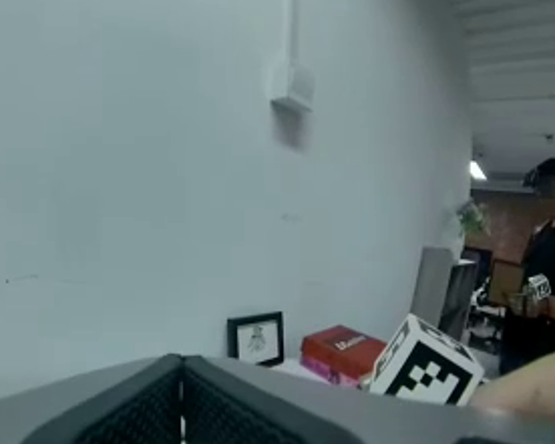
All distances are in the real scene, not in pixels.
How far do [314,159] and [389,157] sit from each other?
41.1 centimetres

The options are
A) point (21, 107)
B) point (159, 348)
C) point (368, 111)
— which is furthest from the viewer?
point (368, 111)

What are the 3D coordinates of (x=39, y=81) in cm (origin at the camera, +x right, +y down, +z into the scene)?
(-29.2, -18.7, 28.5)

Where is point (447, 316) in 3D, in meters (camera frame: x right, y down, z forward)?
(0.829, 0.440, 1.456)

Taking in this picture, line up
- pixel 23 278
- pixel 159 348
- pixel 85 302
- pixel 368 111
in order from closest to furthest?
pixel 23 278, pixel 85 302, pixel 159 348, pixel 368 111

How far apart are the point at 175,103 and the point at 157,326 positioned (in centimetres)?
36.9

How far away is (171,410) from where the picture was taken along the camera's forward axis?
0.093 meters

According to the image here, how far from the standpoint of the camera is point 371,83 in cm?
90.0

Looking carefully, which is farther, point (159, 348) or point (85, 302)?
point (159, 348)

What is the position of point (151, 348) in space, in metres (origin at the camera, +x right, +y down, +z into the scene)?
(-0.197, 0.216, 0.456)

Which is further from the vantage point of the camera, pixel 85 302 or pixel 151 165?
pixel 151 165

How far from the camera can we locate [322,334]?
709mm

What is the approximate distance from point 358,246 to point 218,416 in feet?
2.838

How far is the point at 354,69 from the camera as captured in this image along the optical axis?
82.8 cm

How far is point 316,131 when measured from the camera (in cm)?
71.2

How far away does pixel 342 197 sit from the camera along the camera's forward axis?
0.818 metres

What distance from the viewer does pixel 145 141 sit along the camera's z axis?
410 millimetres

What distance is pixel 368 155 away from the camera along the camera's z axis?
907 mm

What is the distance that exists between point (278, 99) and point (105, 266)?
44.1cm

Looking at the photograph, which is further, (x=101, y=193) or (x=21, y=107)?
(x=101, y=193)

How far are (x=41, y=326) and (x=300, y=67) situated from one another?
0.642 meters

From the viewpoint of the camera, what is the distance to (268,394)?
0.085 meters

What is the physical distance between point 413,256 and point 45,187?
1310mm
